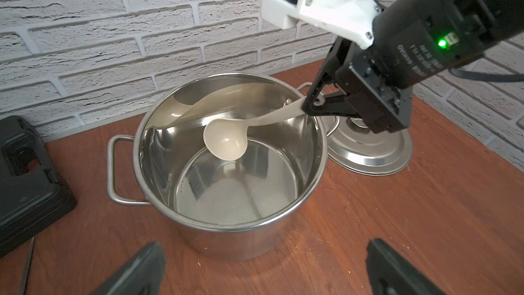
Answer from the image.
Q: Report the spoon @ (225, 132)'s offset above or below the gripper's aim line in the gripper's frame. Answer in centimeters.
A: 10.0cm down.
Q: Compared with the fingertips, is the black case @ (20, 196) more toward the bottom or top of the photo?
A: Top.
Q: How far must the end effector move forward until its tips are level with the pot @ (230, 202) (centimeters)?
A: 23.2cm.
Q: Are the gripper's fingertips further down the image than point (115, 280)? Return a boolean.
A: False.
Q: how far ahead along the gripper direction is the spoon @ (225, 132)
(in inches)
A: 11.1in.
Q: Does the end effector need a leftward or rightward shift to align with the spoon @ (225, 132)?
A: Left.
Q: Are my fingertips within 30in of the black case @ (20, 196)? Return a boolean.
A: True
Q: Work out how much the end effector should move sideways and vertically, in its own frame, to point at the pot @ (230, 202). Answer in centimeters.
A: 6.8cm to the left / 21.1cm down.
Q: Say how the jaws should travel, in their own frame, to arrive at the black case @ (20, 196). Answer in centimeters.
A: 37.8cm to the left / 15.0cm down / 18.4cm forward.
